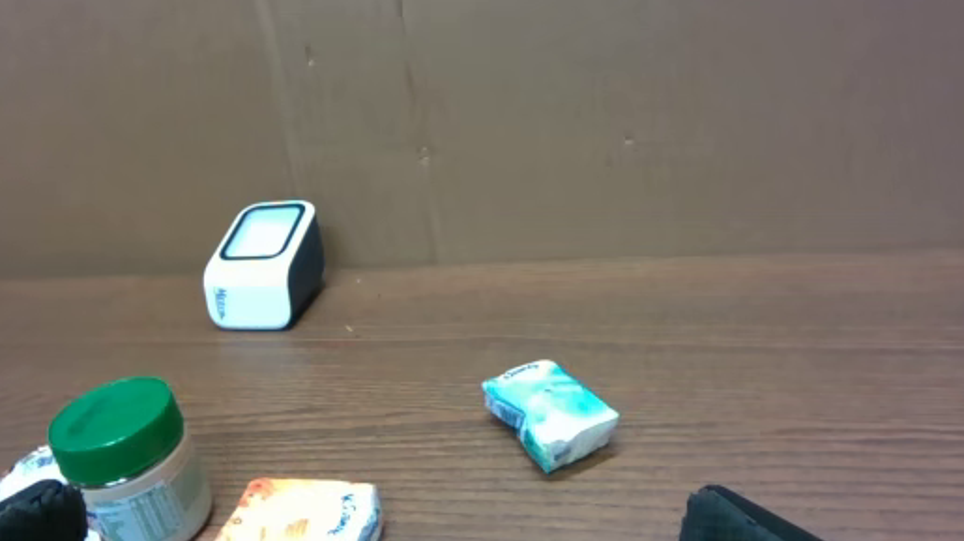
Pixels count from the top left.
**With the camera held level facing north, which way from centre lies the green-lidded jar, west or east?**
west

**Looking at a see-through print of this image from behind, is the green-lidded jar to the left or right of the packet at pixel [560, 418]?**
right

